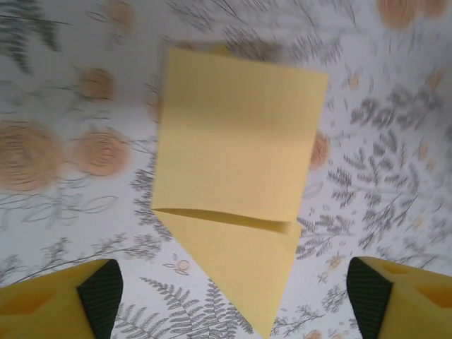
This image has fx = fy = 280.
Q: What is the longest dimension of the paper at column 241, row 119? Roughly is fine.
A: 14 cm
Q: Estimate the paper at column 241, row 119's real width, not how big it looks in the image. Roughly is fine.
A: 10 cm
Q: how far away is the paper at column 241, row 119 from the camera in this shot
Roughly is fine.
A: 17 cm
